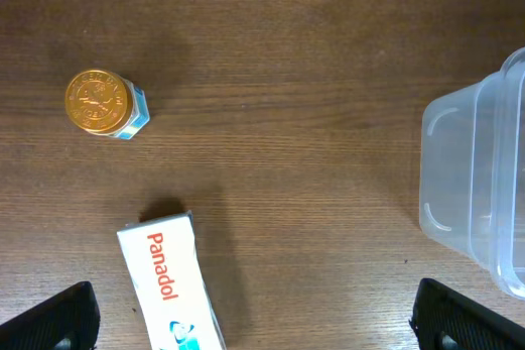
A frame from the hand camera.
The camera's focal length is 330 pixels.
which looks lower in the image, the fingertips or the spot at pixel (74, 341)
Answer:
The spot at pixel (74, 341)
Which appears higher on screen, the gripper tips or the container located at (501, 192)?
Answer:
The container located at (501, 192)
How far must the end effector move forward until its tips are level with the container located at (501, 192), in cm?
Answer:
7.7 centimeters
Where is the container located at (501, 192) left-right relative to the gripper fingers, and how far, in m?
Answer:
Right by 0.125 meters
